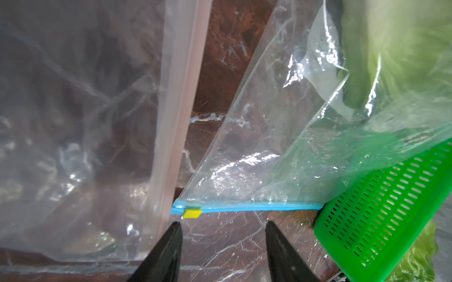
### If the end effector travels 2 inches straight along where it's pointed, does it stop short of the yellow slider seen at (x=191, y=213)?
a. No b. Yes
a.

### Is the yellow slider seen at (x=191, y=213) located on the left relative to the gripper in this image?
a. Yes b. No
a.

